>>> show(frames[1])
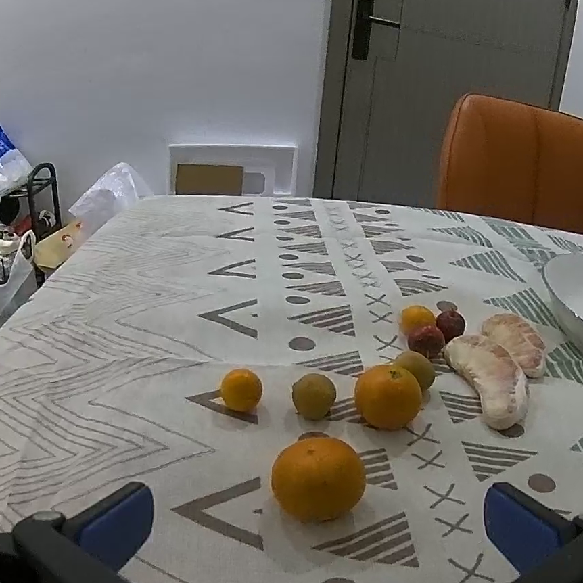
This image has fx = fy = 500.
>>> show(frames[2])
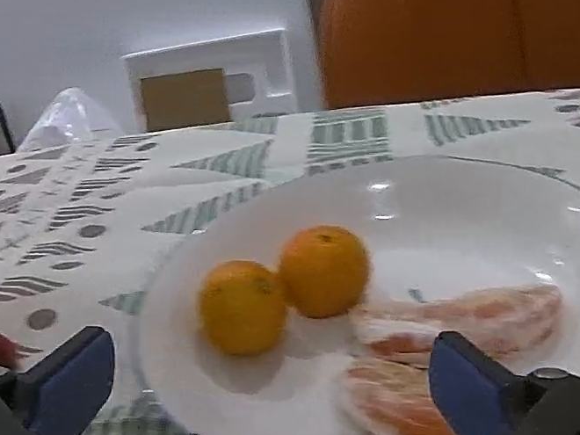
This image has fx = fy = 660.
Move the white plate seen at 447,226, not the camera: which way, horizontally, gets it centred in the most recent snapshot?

left

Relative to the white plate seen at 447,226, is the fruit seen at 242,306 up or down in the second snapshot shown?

down

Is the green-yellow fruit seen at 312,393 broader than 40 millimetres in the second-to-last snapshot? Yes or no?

no

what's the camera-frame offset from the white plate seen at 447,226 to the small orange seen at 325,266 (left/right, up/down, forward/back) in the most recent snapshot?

left by 64 millimetres / down by 14 millimetres / back by 38 millimetres

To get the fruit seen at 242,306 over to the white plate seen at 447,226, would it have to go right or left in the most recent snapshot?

right

